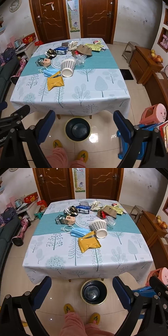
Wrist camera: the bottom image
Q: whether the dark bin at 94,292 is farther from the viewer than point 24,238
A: No.
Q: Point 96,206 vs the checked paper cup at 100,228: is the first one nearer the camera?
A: No.
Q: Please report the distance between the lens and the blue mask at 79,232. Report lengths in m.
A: Looks like 0.346 meters.
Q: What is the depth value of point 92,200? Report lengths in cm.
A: I'd say 60.7 centimeters.
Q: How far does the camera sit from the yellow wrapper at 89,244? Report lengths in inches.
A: Depth: 12.5 inches.
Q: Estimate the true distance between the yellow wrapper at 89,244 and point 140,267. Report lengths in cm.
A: Best guess: 34.5 centimeters.
